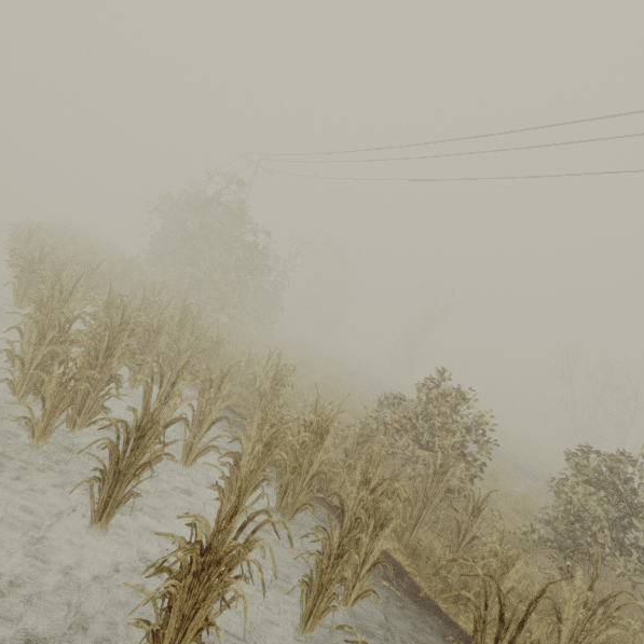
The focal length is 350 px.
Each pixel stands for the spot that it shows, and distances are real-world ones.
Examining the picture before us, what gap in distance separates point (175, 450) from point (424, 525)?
4296mm

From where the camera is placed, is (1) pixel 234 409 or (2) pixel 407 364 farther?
(2) pixel 407 364

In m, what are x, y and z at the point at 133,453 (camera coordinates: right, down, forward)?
(-1.98, 1.37, 3.55)

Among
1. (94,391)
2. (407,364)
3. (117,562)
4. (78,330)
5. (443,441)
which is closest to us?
(117,562)

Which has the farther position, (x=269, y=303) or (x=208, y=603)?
(x=269, y=303)

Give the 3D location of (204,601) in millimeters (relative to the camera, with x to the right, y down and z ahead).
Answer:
(-830, 1960, 2393)

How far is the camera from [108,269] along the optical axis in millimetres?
14492

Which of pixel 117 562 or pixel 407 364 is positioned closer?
pixel 117 562

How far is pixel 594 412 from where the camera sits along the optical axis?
3291cm

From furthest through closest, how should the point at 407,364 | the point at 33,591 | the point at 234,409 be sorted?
1. the point at 407,364
2. the point at 234,409
3. the point at 33,591

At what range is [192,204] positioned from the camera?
18.2 metres

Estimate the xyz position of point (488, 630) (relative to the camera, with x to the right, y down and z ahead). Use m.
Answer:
(2.19, 4.08, 4.61)

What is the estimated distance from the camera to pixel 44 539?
3.27 m

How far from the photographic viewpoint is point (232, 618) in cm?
334

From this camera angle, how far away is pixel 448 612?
4613 mm

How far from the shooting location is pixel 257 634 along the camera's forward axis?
3.29 metres

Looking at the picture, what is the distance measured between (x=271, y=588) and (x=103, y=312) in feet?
23.1

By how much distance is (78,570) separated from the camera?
3134mm

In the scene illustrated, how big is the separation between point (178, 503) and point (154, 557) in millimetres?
960

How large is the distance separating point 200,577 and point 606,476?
786 cm

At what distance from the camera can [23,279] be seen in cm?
862

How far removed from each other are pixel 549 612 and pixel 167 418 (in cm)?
634
